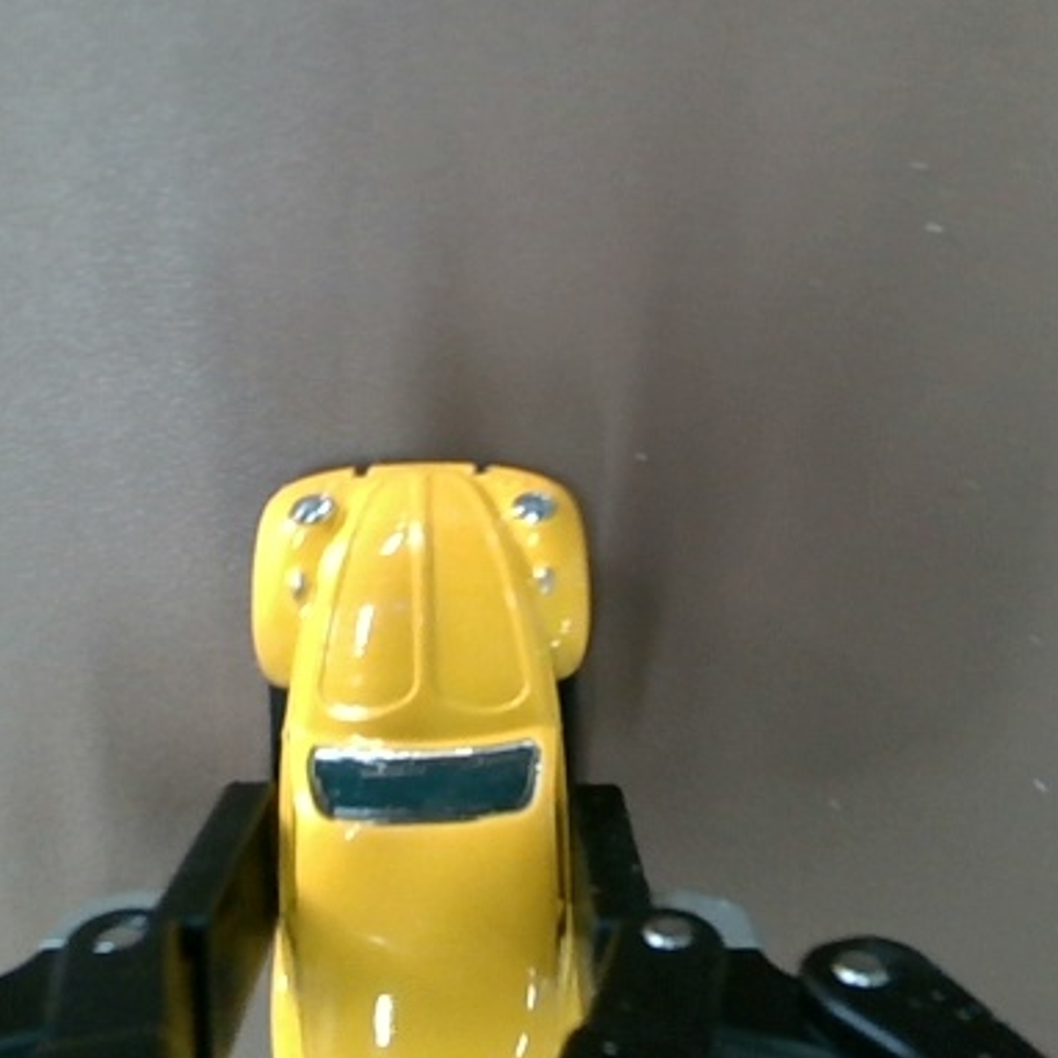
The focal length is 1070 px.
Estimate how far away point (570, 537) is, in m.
0.149
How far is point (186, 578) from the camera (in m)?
0.163
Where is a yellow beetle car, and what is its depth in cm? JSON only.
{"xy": [418, 589], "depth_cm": 13.7}
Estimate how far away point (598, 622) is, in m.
0.168
